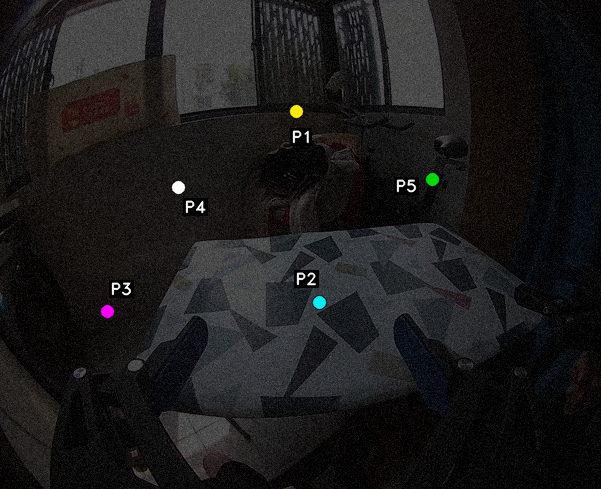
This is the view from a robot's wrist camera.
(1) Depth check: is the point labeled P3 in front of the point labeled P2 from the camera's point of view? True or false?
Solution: False.
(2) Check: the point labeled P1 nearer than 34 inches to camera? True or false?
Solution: False.
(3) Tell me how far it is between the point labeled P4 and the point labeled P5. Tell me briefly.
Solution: Somewhere around 55.0 inches.
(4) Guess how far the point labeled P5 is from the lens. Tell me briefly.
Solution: Looks like 42.8 inches.
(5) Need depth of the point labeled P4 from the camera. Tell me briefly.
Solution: 44.0 inches, roughly.
